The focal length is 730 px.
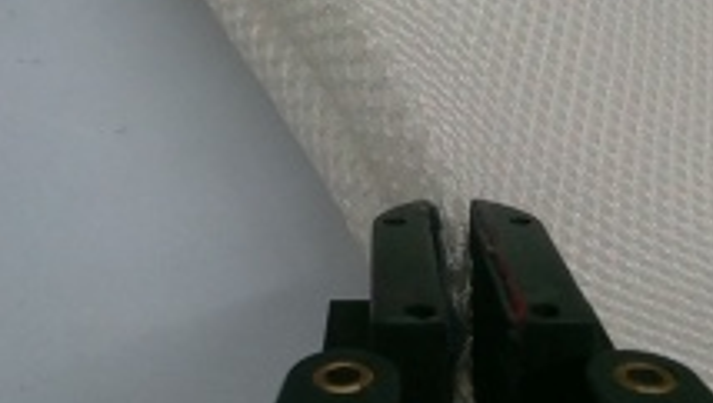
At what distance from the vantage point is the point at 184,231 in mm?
157

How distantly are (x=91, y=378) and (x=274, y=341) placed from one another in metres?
0.035

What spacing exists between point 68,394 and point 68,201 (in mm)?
44

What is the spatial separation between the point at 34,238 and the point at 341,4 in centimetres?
8.1

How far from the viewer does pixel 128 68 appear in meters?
0.181

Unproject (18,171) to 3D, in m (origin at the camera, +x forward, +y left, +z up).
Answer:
(0.163, 0.075, 0.007)

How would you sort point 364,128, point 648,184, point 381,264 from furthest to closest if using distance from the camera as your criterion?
point 648,184
point 364,128
point 381,264

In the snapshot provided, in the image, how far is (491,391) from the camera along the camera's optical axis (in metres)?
0.085

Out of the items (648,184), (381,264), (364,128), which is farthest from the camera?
(648,184)

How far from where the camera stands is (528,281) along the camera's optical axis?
0.283ft

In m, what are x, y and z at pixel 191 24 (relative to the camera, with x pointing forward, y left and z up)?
(0.191, 0.043, 0.046)

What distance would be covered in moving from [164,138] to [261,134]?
0.022 metres

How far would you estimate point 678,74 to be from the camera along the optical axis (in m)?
0.181

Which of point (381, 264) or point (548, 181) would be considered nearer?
point (381, 264)

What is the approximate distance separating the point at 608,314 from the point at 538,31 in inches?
3.06

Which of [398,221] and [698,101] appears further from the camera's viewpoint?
[698,101]

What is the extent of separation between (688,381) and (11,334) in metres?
0.124

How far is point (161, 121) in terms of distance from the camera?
0.173m

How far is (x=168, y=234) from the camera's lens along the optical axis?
156mm

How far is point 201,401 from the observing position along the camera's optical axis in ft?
0.449

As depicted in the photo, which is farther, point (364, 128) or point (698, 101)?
point (698, 101)

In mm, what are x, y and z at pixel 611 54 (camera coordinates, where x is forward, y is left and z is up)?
(182, -65, 37)

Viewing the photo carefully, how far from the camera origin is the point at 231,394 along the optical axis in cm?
13.8
